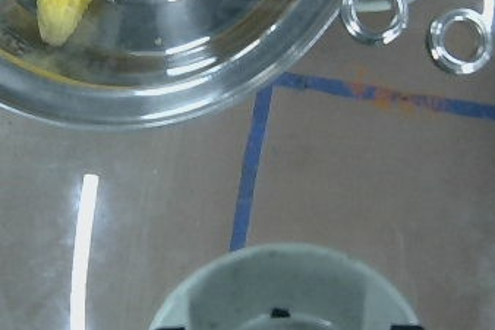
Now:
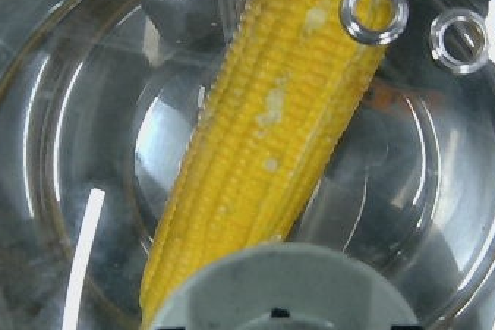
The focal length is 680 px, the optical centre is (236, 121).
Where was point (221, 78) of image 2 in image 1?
out of view
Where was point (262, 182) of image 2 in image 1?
out of view
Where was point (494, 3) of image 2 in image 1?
out of view
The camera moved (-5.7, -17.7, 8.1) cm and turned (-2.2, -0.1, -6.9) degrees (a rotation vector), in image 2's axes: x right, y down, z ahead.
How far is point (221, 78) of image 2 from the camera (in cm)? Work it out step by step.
Same point in image 1: out of view, so can't triangulate
Estimated depth ≈ 24.2 cm
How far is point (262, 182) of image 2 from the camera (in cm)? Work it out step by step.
Same point in image 1: out of view, so can't triangulate
Estimated depth ≈ 23.7 cm
